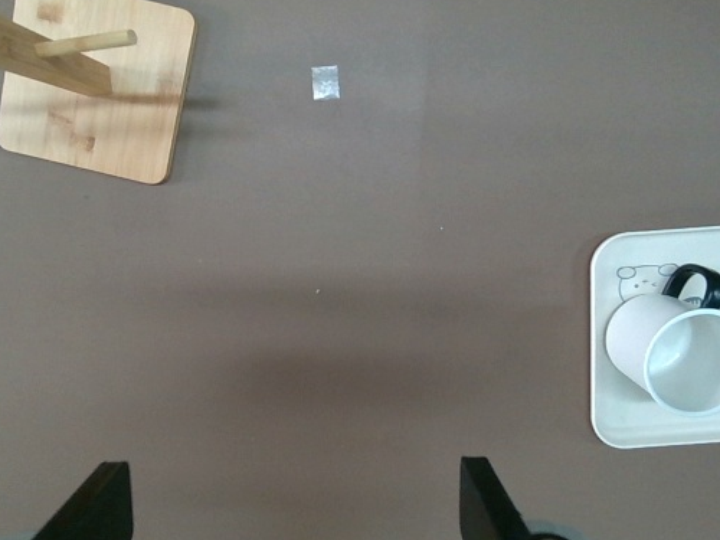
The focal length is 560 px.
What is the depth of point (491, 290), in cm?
54.0
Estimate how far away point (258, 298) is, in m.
0.540
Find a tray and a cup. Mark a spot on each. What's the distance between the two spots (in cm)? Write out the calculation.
Tray: pixel (632, 265), depth: about 53.6 cm
Cup: pixel (690, 354), depth: about 54.3 cm
Offset across the image: about 10.7 cm
Depth offset = 54.3 - 53.6 = 0.7 cm
Straight-line distance = sqrt(offset across the image^2 + depth offset^2) = sqrt(10.7^2 + 0.7^2) = 10.7 cm
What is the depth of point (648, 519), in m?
0.574
